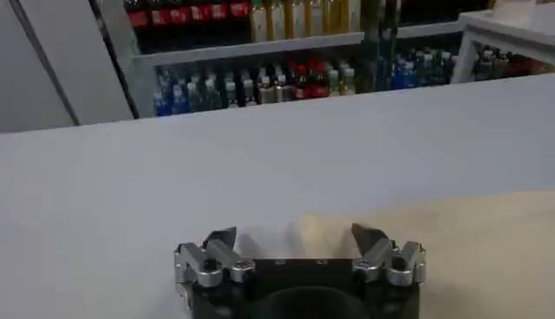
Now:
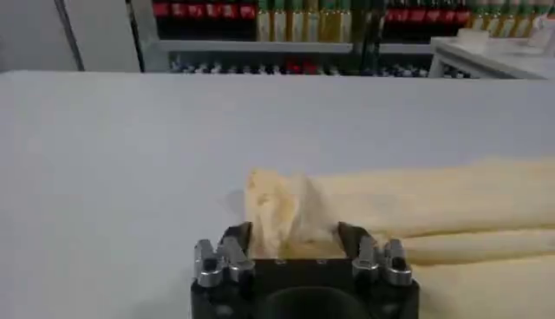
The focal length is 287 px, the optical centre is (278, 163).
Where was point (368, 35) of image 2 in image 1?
[382, 20]
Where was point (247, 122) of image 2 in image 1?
[285, 210]
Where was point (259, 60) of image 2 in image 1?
[259, 61]
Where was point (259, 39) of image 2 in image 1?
[256, 39]
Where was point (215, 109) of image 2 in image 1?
[228, 184]
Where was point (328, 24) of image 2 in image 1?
[334, 13]
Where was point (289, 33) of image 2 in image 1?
[289, 28]
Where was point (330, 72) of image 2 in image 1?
[341, 67]
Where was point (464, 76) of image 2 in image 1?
[493, 53]
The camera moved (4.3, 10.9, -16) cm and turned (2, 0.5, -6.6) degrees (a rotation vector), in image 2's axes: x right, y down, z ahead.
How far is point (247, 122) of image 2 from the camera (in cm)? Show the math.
Match in image 1: (285, 210)
Lens distortion: small
Corrected for the turn = (285, 210) rotated by (-2, -0.5, 6.6) degrees = (276, 221)
Shift in y = 221 - 122 = 99 px
Pixels from centre = 221 - 163 = 58 px
Depth = (focal length × move down - pixels from centre × move ahead) / shift = (287 × 10.9 - 58 × (-16)) / 99 = (3128.3 - (-928)) / 99 = 4056.3 / 99 = 41.0 cm
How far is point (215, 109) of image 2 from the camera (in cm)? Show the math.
Match in image 1: (228, 184)
Lens distortion: small
Corrected for the turn = (228, 184) rotated by (-2, -0.5, 6.6) degrees = (223, 188)
Shift in y = 188 - 109 = 79 px
Pixels from centre = 188 - 163 = 25 px
Depth = (focal length × move down - pixels from centre × move ahead) / shift = (287 × 10.9 - 25 × (-16)) / 79 = (3128.3 - (-400)) / 79 = 3528.3 / 79 = 44.7 cm
